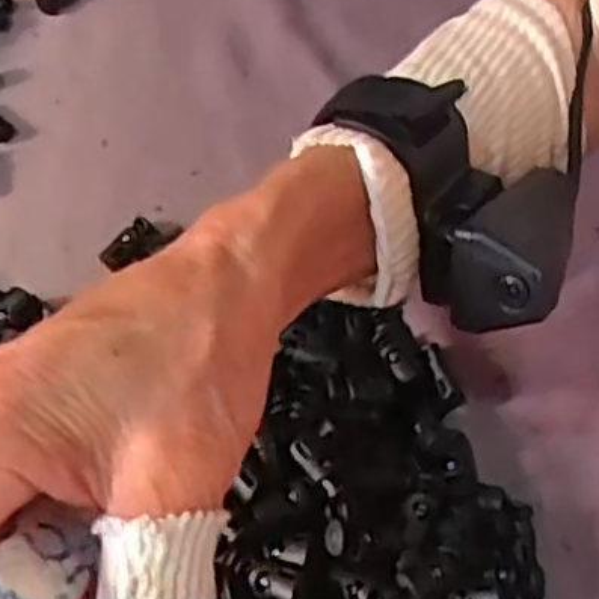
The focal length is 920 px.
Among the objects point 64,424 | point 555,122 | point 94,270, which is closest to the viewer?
point 64,424

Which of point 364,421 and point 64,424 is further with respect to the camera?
point 364,421

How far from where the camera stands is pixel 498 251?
0.26 m

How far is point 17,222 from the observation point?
1.466ft

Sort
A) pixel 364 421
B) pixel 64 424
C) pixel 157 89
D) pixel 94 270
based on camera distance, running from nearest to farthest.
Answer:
pixel 64 424 < pixel 364 421 < pixel 94 270 < pixel 157 89

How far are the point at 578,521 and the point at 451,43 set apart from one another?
0.20m

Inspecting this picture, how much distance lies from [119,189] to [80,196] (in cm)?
1.9

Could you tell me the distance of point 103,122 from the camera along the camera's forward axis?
47.1 centimetres

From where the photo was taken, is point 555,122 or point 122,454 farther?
point 555,122

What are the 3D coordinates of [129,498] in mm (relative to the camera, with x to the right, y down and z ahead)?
(-35, 41, 199)

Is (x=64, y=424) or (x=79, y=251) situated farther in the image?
(x=79, y=251)

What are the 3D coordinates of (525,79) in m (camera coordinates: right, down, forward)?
(0.080, -0.078, 0.317)

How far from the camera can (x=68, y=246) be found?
441 millimetres

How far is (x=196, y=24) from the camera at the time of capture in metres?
0.51

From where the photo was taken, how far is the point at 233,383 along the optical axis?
21.5 cm

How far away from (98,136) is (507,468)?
0.838 ft

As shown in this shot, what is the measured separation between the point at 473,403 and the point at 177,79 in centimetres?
23.6

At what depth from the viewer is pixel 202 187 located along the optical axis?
1.497ft

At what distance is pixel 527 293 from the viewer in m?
0.26

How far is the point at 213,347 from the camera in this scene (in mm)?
213

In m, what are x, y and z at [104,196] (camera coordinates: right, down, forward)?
(-0.092, -0.050, 0.450)

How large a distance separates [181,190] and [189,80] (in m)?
0.07

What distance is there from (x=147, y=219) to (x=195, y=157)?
0.04m
